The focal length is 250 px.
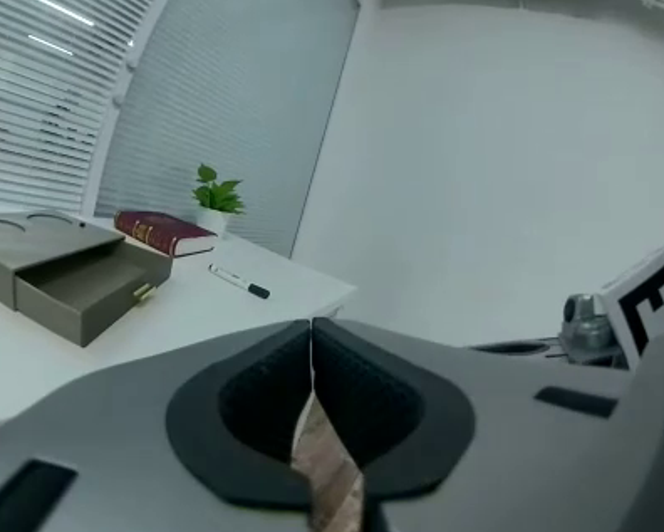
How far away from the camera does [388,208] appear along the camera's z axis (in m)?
1.432

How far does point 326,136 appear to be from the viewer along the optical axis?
145.5cm

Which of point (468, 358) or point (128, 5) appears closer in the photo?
point (468, 358)

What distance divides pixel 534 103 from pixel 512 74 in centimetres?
23.5

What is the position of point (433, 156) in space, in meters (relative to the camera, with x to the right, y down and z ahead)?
(0.606, -0.612, 1.332)

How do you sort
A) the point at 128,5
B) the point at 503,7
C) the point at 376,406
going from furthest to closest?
the point at 503,7 > the point at 128,5 > the point at 376,406

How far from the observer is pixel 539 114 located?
1134mm

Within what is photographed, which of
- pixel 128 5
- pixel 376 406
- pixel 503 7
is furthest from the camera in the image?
pixel 503 7

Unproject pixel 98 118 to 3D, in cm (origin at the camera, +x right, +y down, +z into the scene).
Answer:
(-61.1, -34.8, 42.3)

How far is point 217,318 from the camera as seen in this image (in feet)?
1.139

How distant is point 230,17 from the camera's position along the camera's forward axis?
582 millimetres

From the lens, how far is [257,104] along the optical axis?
888mm

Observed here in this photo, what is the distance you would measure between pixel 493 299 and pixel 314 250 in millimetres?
1091

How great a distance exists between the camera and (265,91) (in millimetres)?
894

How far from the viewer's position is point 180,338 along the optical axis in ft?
0.896

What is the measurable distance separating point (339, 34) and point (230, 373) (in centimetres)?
183.1

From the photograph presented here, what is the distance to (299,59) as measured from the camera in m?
0.975

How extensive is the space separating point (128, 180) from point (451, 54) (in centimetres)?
191.3

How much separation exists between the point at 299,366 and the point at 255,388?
1.18 inches

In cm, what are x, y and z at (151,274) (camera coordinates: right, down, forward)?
(-26.1, 2.3, 32.5)

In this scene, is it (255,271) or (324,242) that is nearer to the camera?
(255,271)

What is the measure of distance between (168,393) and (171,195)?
0.870 meters

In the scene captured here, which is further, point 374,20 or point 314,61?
point 374,20
